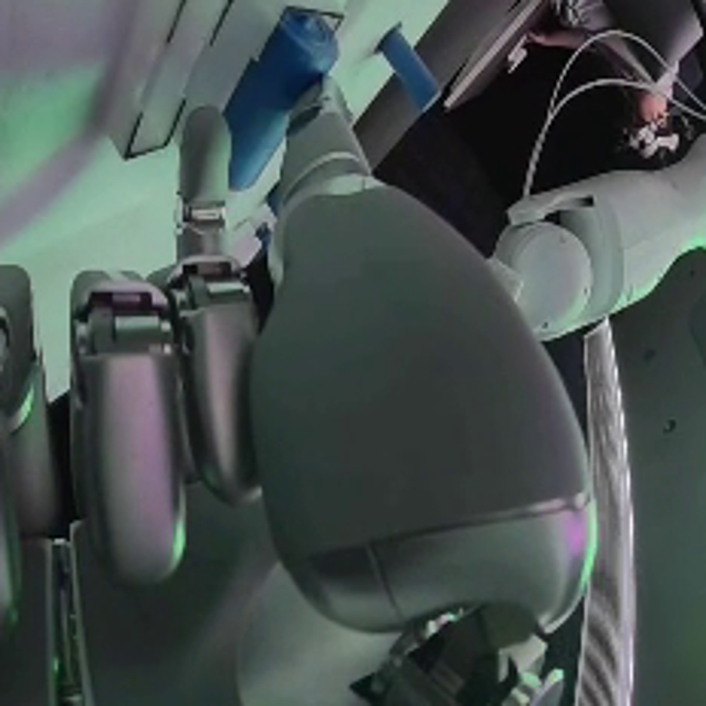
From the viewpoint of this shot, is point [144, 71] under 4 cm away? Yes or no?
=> no
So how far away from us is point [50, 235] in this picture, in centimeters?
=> 11.9 cm
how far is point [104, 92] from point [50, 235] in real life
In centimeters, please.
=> 5.7 cm
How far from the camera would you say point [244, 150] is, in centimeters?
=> 12.8 cm
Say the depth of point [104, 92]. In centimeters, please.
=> 8.9 cm
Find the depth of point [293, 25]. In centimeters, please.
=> 10.0 cm
